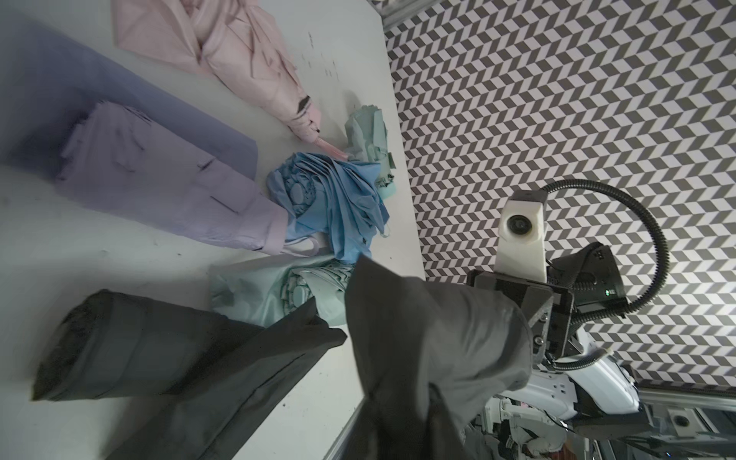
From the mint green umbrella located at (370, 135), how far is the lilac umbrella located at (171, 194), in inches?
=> 13.5 inches
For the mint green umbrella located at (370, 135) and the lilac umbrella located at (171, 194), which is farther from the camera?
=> The mint green umbrella
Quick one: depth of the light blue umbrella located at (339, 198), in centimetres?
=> 32.7 centimetres
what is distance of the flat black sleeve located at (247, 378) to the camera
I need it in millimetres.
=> 195 millimetres
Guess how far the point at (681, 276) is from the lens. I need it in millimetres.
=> 590 millimetres
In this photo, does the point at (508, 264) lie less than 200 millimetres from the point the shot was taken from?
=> Nope
